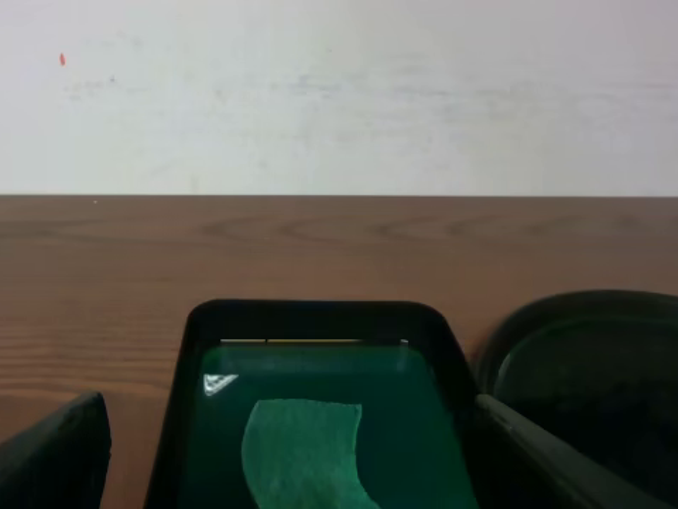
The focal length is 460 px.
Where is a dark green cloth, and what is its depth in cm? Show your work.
Location: (298, 453)
Opposite edges: (242, 453), (355, 453)
Size in pixels = 355 − 242 = 113 px
Physical size ≈ 6.2 cm
Depth = focal length × physical size / size in pixels = 460 × 6.2 / 113 = 25.2 cm
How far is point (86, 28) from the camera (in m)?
0.503
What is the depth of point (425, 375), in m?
0.339
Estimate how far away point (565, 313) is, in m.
0.395
